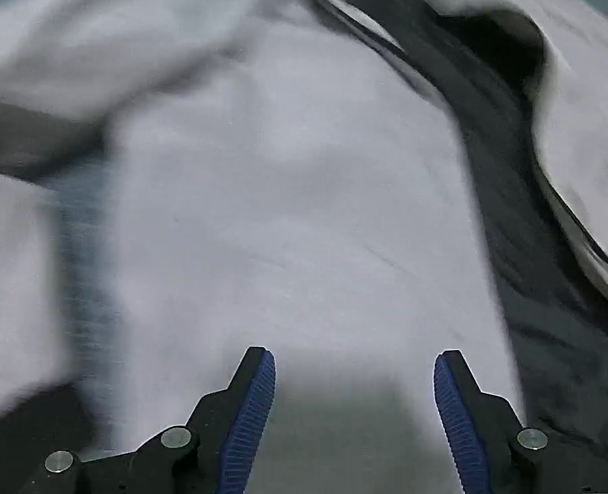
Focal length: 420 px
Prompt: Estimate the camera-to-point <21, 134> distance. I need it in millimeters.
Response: 232mm from the camera.

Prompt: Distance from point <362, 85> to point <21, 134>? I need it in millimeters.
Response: The distance is about 246mm.

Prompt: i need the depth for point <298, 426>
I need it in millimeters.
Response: Somewhere near 206mm.

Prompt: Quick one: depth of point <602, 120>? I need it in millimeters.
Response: 296mm from the camera.

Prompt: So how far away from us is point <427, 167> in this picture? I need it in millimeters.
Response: About 268mm from the camera.

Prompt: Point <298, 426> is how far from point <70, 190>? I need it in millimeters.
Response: roughly 195mm

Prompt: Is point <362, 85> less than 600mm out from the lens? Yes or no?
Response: Yes.

